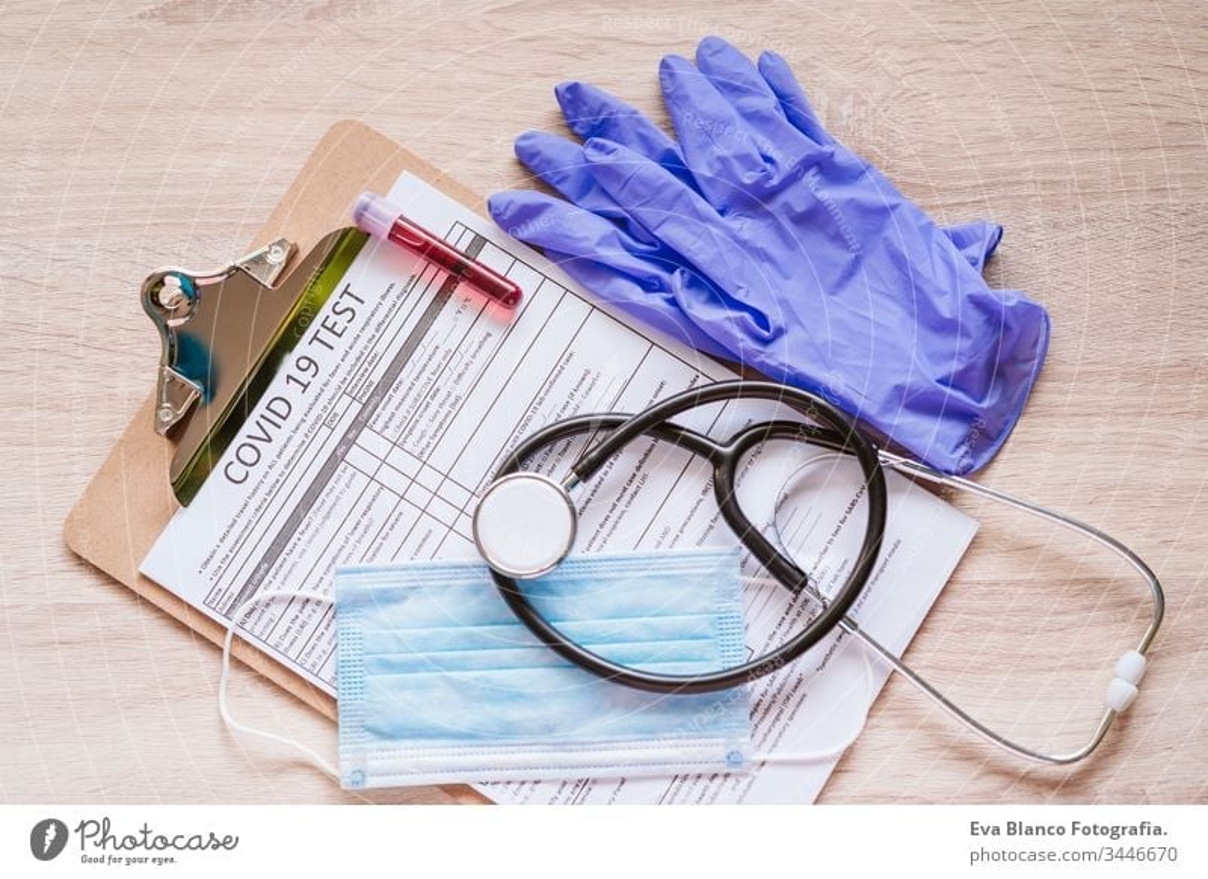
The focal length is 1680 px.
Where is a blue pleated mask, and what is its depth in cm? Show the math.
Position in the image: (526, 693)
Edges: (338, 684), (743, 657)
Size in pixels = √((743 - 338)² + (684 - 657)²) = 406 px
Physical size ≈ 17.6 cm
Depth = focal length · physical size / size in pixels = 1680 · 17.6 / 406 = 72.8 cm
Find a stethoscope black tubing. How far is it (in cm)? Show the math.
Position in the image: (730, 511)
Edges: (503, 598), (875, 456)
Size in pixels = √((875 - 503)² + (598 - 456)²) = 398 px
Physical size ≈ 16.8 cm
Depth = focal length · physical size / size in pixels = 1680 · 16.8 / 398 = 70.9 cm
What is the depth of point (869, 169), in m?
0.737
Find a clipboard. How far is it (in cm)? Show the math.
Position in the image: (148, 458)
Edges: (142, 597), (366, 126)
Size in pixels = √((366 - 142)² + (597 - 126)²) = 522 px
Physical size ≈ 22.9 cm
Depth = focal length · physical size / size in pixels = 1680 · 22.9 / 522 = 73.7 cm
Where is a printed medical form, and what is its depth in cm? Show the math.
Position in the image: (444, 441)
Edges: (263, 399), (921, 616)
Size in pixels = √((921 - 263)² + (616 - 399)²) = 693 px
Physical size ≈ 30.4 cm
Depth = focal length · physical size / size in pixels = 1680 · 30.4 / 693 = 73.7 cm
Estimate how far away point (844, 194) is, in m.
0.736
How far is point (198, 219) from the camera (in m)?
0.751
